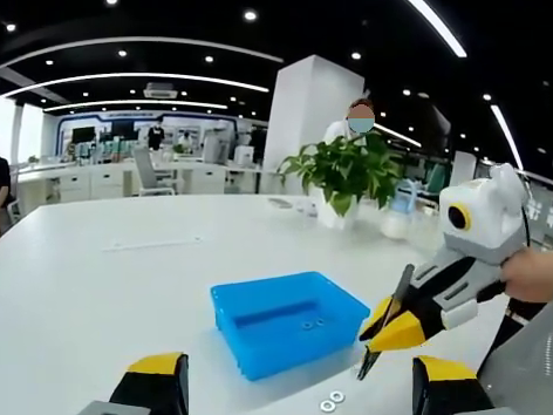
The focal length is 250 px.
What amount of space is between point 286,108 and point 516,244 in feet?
11.57

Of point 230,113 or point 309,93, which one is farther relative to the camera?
point 230,113

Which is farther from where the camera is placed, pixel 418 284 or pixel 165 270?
pixel 165 270

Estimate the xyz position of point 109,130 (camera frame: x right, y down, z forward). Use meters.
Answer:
(-3.645, -1.774, 4.292)

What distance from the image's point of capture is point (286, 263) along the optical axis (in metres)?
0.51

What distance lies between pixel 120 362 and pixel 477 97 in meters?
4.33

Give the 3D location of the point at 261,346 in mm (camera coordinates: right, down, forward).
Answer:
(-16, 126, 201)

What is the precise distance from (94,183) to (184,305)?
254.9 centimetres

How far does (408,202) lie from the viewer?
2.418 feet

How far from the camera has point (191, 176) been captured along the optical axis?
103.94 inches

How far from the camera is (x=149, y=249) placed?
49.2 centimetres

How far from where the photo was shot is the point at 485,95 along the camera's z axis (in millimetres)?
2328

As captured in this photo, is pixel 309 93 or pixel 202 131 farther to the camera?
pixel 202 131

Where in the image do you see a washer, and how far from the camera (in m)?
[327,406], 0.179 m

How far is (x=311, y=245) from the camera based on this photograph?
628 mm

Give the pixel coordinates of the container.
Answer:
(274, 352)

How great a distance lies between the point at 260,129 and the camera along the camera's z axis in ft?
16.39

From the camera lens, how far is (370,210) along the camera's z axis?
4.172 feet

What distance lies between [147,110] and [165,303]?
564.9 centimetres
